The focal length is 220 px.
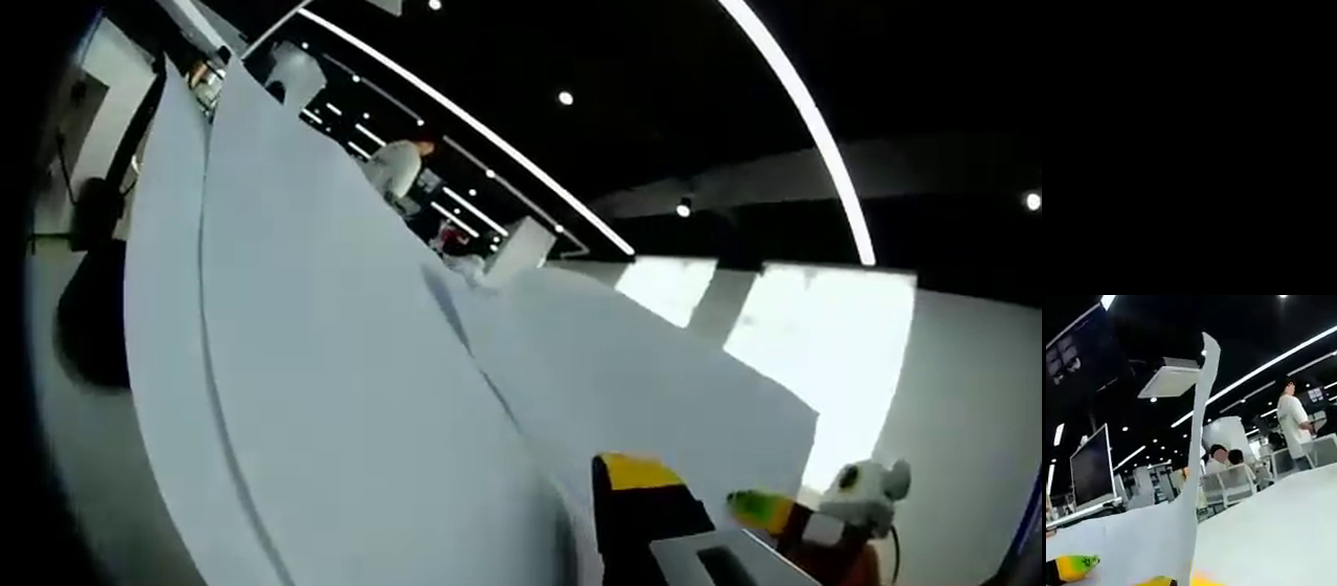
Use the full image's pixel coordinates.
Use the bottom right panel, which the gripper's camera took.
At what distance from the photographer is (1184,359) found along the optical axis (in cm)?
339.9

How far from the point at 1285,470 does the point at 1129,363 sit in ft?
7.58

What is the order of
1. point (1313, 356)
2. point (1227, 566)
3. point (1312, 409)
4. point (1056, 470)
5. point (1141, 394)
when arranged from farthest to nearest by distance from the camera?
1. point (1056, 470)
2. point (1313, 356)
3. point (1141, 394)
4. point (1312, 409)
5. point (1227, 566)

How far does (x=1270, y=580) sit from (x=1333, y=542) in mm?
103

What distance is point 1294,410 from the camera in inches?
86.94

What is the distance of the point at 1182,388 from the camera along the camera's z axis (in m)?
3.80

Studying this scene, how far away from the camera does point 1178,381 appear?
11.510ft

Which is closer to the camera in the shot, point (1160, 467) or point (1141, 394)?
point (1141, 394)

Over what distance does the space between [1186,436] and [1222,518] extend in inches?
194.46

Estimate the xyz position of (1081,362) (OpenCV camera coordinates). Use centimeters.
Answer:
(-38.6, -29.8, 69.3)

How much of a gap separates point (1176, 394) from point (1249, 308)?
2.02 meters

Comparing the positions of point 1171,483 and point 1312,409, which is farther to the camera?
point 1171,483

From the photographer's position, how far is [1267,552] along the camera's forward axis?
26.9 centimetres

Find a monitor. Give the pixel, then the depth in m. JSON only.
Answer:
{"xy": [1092, 467], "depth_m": 0.700}

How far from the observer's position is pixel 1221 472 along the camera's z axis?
293.0 centimetres

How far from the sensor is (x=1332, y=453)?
1.75m

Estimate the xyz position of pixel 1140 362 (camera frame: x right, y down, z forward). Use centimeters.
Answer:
(-73.3, -119.6, 312.5)

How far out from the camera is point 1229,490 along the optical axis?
2.83 metres

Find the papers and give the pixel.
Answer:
[1154,538]
